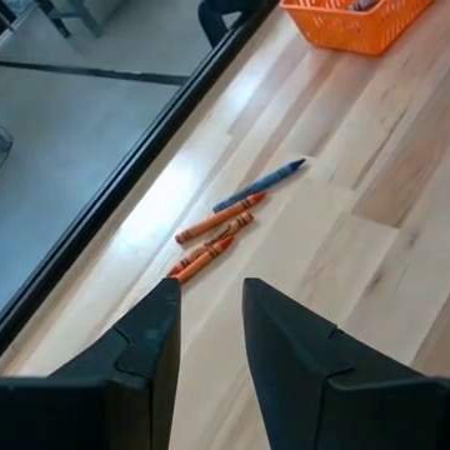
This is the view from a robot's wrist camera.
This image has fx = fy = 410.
Input: how far ahead of the gripper tips is the red-orange crayon at (241,220) along its axis
A: 411 mm B: 234 mm
Output: B
Input: To grab the red-orange crayon at (241,220), do I steer left or right?
A: left B: right
Output: B
Input: Should you shift left or right to be lined up with the blue crayon at (285,170)?
A: right B: left
Output: A
Input: From the tips of the fingers, how far forward along the approach axis is the blue crayon at (285,170)?
A: 1077 mm B: 525 mm C: 256 mm D: 2209 mm
Output: C
